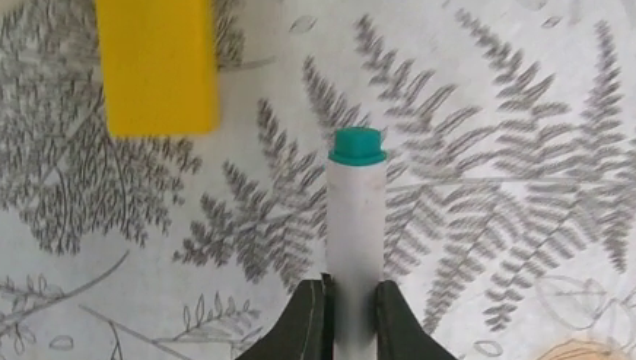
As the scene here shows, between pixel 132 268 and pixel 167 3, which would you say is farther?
pixel 132 268

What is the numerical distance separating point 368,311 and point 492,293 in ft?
0.221

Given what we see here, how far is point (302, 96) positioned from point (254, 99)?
0.046 feet

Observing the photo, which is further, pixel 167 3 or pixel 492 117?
pixel 492 117

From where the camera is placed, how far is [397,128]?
0.187 m

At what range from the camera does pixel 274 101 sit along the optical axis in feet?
0.607

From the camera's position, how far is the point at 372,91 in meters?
0.185

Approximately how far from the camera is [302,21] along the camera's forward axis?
0.182 meters

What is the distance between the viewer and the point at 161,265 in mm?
191

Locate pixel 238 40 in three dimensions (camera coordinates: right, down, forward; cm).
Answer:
(-2.2, -4.0, 18.2)

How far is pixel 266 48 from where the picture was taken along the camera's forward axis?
0.183 metres

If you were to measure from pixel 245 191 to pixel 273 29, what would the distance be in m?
0.047

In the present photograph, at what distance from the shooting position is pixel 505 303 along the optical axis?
19.5 centimetres

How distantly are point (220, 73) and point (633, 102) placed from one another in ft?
0.409

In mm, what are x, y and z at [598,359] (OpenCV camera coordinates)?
(93, 59, 199)

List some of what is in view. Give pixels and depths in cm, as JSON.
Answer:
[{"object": "yellow block", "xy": [158, 29], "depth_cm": 15.6}, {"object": "teal marker", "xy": [358, 200], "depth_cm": 13.6}]

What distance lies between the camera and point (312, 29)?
0.182 metres
